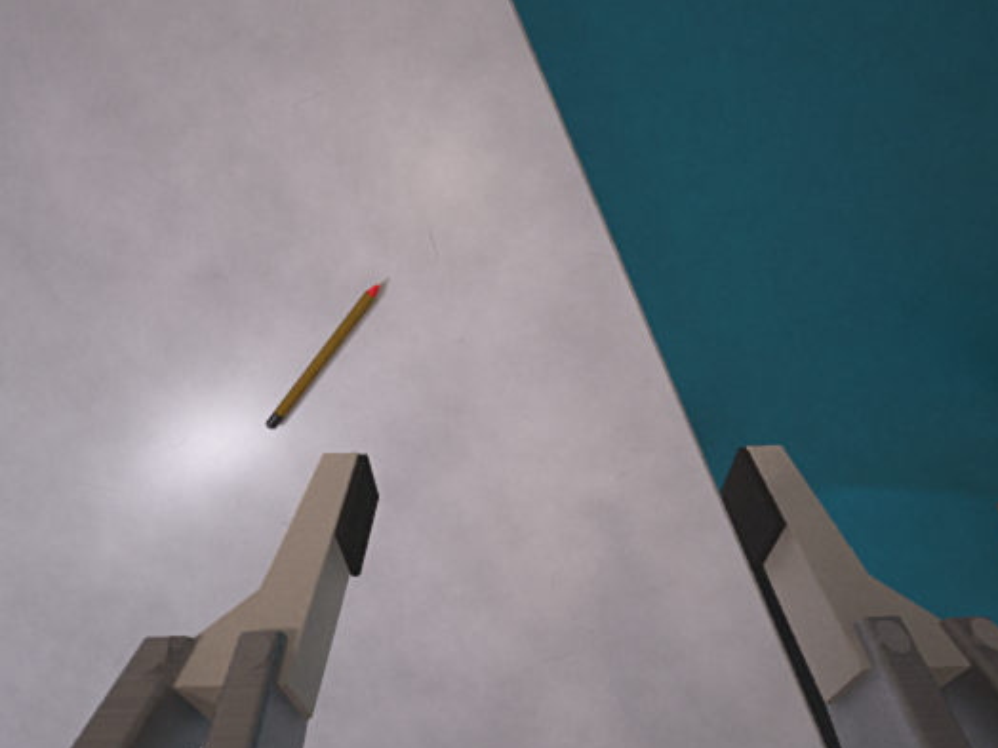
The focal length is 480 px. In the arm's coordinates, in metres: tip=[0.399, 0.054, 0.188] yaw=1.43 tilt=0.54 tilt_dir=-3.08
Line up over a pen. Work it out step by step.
Pen: pixel (322, 356)
Spot straight below the gripper: (559, 355)
Gap right in the image ≈ -0.140 m
Gap up in the image ≈ -0.001 m
Image right, in the arm's axes = (cos(yaw), sin(yaw)) = (cos(1.43), sin(1.43)) = (0.140, 0.990)
Image up, in the arm's axes = (-sin(yaw), cos(yaw)) = (-0.990, 0.140)
Move = gap right · image right + gap up · image up = -0.140 · (0.140, 0.990) + (-0.001) · (-0.990, 0.140) = (-0.019, -0.139) m
Target = tip + move = (0.399, 0.054) + (-0.019, -0.139) = (0.380, -0.085) m
Distance to move = √((-0.019)² + (-0.139)²) = 0.140 m
Already lined up (within 0.02 m)? 0.140 ≥ 0.02, so no
